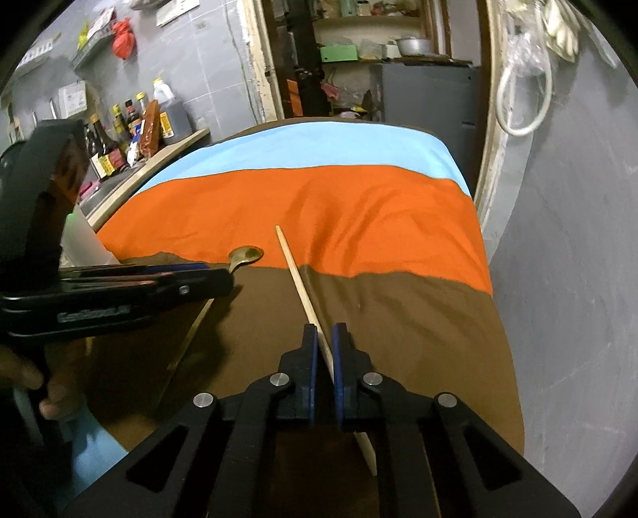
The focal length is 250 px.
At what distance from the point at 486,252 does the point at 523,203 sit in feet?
0.987

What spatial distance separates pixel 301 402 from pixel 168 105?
0.855 m

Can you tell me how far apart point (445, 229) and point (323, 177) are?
0.137 m

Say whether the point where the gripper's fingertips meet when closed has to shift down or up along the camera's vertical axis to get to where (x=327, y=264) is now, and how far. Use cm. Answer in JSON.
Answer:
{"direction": "up", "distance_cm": 3.9}

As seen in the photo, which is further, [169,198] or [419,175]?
[169,198]

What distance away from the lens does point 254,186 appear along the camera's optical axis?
10.18 inches

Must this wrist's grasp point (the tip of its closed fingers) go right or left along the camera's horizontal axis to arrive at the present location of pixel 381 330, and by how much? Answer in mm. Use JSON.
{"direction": "right", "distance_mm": 33}

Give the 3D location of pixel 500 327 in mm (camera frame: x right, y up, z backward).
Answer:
(123, -40, -131)

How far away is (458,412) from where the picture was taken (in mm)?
59

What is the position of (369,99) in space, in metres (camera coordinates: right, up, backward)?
(0.311, 1.081, -1.272)

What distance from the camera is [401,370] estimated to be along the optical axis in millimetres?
113

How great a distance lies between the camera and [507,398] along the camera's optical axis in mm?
95

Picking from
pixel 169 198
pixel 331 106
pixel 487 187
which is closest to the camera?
pixel 169 198

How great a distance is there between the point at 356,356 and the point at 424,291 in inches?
3.05

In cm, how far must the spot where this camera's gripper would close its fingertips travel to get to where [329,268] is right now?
5.6

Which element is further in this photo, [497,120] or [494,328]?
[497,120]

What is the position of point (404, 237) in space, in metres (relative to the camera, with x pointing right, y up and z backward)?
(0.066, 0.024, -0.185)

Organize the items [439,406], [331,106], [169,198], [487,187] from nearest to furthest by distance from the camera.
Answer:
1. [439,406]
2. [169,198]
3. [487,187]
4. [331,106]

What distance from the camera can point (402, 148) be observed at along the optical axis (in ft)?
0.950

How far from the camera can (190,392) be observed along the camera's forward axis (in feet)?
0.376

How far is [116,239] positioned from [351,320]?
0.335 m

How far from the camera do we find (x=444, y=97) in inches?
29.18

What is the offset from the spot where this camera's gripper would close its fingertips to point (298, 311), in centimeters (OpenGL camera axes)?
(-1.4, 1.0, -1.8)

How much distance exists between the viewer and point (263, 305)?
0.497ft

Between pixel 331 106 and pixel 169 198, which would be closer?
pixel 169 198

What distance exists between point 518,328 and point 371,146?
2.520 ft

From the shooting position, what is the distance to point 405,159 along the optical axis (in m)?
0.270
